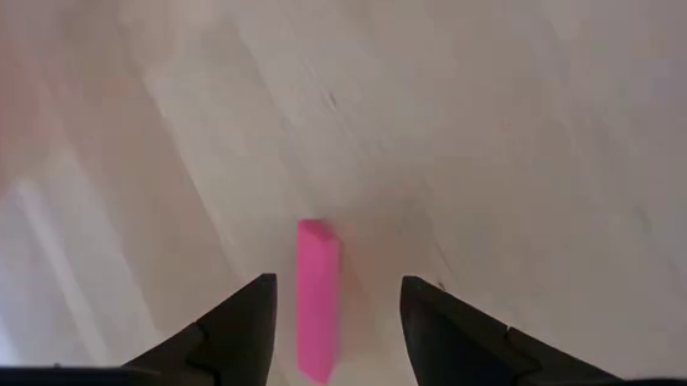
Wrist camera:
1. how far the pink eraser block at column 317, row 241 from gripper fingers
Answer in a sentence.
The distance separating the pink eraser block from the fingertips is 4 centimetres.
